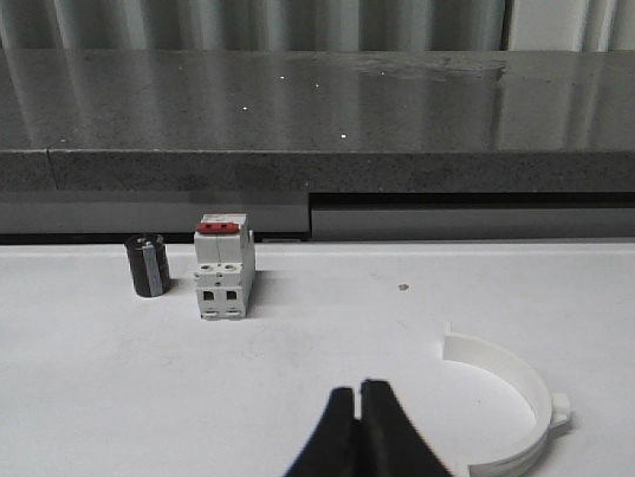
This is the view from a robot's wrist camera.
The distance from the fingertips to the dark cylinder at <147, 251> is 0.40 metres.
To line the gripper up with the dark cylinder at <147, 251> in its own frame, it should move 0.17 metres to the left and 0.08 metres down.
